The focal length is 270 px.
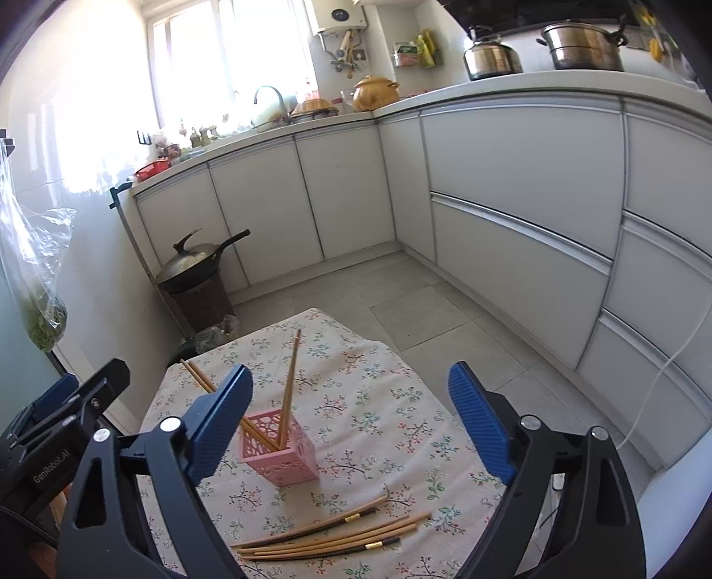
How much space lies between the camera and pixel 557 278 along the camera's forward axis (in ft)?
1.740

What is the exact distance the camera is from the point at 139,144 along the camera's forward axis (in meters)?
0.992

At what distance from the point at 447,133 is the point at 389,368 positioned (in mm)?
727

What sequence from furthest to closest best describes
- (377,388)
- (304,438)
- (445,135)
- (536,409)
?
(445,135) > (536,409) > (377,388) > (304,438)

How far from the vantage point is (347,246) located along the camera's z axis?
4.623 ft

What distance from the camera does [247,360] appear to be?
57.0cm

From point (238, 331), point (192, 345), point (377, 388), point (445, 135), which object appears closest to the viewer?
point (377, 388)

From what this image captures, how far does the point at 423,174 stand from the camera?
966 millimetres

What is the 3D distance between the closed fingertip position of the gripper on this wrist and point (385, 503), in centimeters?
28.6

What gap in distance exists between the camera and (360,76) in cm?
141.6

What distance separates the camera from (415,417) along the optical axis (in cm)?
38.9

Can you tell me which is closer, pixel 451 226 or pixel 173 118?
pixel 451 226

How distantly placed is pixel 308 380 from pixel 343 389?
7.3 centimetres

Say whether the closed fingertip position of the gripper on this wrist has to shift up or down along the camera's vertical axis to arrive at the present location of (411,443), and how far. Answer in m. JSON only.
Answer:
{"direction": "down", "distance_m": 0.181}

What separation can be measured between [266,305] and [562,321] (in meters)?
1.237

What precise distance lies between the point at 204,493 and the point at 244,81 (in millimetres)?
2035

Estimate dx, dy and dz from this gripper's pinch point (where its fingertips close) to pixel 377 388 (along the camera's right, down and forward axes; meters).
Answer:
(0.043, 0.125, 0.325)

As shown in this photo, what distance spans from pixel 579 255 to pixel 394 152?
910mm

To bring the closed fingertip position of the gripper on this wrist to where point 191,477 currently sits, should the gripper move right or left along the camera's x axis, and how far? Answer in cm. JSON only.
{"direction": "left", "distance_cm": 4.6}

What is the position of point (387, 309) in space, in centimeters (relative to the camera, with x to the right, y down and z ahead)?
(14.5, 6.1, 110.1)

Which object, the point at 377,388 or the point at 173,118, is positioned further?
the point at 173,118

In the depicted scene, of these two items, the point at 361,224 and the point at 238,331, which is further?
the point at 361,224

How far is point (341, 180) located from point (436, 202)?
49.6 cm

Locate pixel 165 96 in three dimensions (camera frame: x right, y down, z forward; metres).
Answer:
(-1.277, -1.355, 1.167)

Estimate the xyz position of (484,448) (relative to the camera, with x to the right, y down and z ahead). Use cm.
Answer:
(4.5, 5.2, 7.4)

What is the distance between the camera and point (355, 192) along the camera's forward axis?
1278mm

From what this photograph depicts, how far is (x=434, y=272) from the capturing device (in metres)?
1.258
